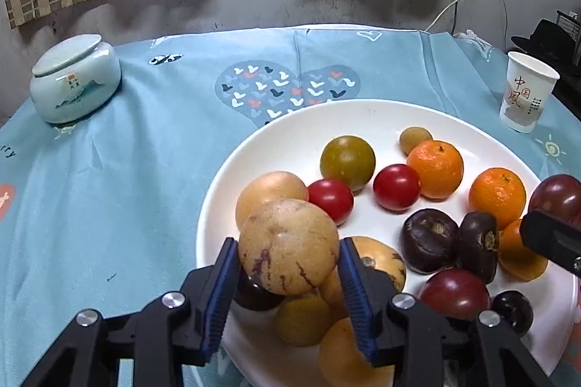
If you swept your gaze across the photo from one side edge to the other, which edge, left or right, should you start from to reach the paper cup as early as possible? Right
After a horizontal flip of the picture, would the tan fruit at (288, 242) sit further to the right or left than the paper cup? Right
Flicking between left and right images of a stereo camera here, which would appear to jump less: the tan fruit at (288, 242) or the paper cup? The paper cup
